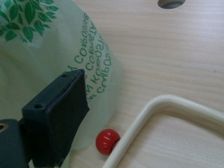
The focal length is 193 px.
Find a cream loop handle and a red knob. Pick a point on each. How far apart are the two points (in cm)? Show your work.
Cream loop handle: pixel (184, 107), depth ≈ 20.8 cm
Red knob: pixel (106, 141), depth ≈ 18.4 cm
Gap in the image plane ≈ 8.4 cm
Depth gap = 20.8 - 18.4 = 2.4 cm
Total distance = sqrt(gap in the image plane^2 + depth gap^2) = sqrt(8.4^2 + 2.4^2) = 8.7 cm
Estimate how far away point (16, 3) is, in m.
0.138
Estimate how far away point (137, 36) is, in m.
0.305
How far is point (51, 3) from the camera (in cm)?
16.2
